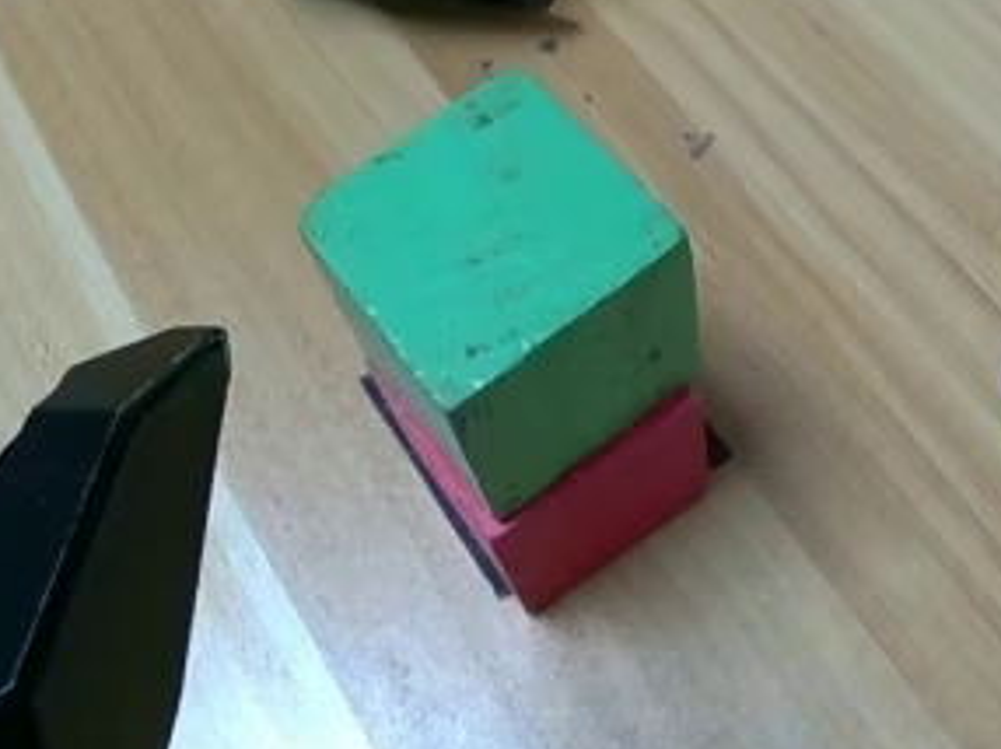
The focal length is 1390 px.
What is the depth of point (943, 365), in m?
0.252
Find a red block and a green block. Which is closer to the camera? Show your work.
Red block: at (642, 481), depth ≈ 22.7 cm
Green block: at (509, 271), depth ≈ 18.5 cm
Comparison: 18.5 < 22.7
Closer: green block
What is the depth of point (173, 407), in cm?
11.3
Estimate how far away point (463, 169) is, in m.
0.194
